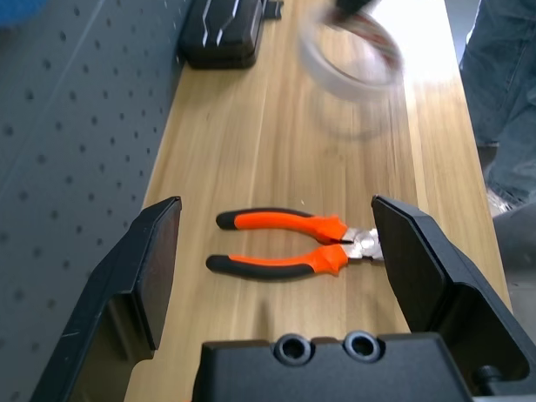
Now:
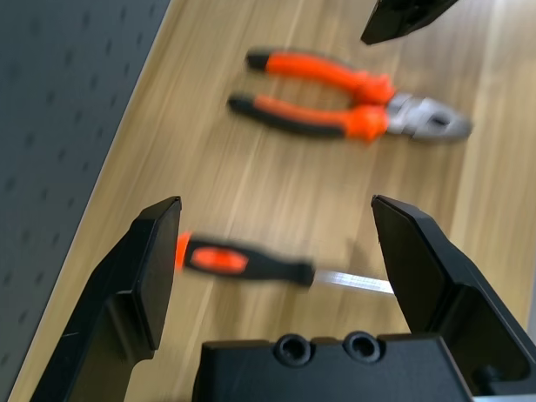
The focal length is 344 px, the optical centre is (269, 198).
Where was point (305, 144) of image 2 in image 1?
[281, 286]
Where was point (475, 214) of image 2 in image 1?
hidden
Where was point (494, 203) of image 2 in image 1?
hidden
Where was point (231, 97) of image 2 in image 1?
[210, 257]
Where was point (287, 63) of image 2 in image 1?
[252, 220]
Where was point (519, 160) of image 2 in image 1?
hidden
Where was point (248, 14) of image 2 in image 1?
[214, 186]
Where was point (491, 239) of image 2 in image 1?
hidden
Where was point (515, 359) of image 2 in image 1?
on the gripper
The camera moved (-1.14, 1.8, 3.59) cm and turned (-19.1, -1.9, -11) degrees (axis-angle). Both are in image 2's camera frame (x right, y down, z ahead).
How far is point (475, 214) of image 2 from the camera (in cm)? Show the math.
In image 1: hidden, so can't triangulate
Depth ~ 21.8 cm
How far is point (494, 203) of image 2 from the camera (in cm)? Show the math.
In image 1: hidden, so can't triangulate
Depth ~ 21.9 cm
